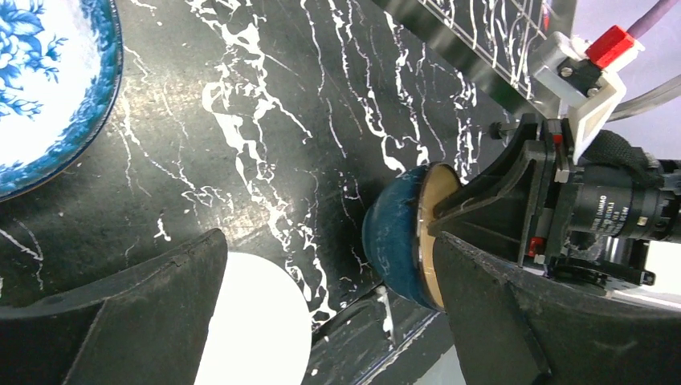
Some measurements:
Q1. The blue-patterned bowl near (60, 34) sits on which side of the fingers, left or right? Answer in JSON.
A1. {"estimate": "left"}

Q2. Along the approach direction, how far is the blue-patterned bowl near (60, 34) past the fingertips (inches)? Answer in JSON.
A2. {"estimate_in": 2.3}

